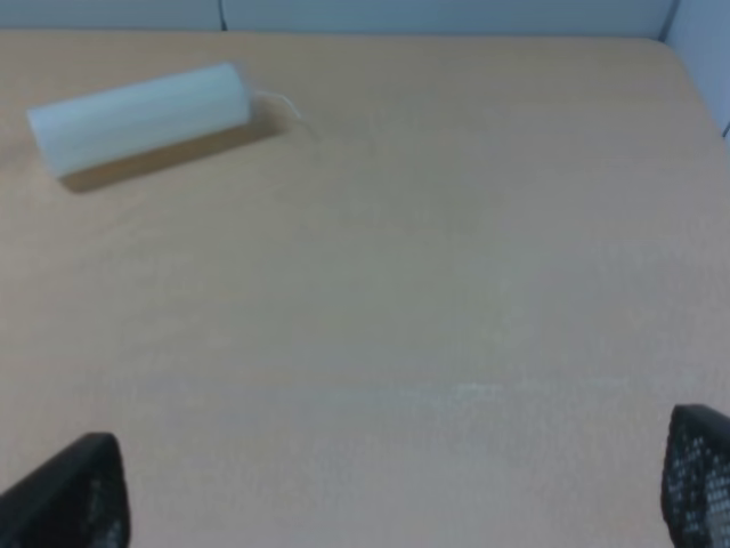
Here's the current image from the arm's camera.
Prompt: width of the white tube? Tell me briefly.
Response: Probably around 45 mm.

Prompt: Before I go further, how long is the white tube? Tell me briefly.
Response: Somewhere around 145 mm.

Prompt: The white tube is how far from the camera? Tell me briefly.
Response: Roughly 468 mm from the viewpoint.

